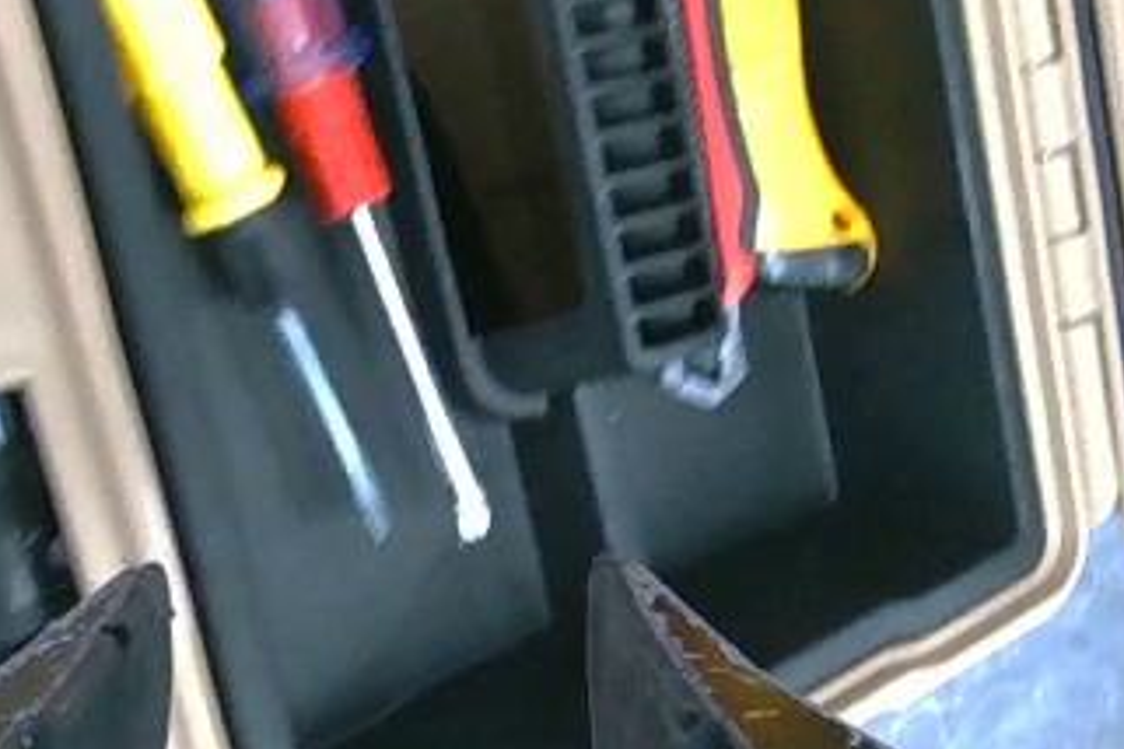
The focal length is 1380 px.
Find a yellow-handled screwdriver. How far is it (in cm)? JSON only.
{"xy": [169, 40], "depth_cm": 23.3}
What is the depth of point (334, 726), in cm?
26.9
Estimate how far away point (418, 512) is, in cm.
27.4
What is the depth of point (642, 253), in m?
0.248
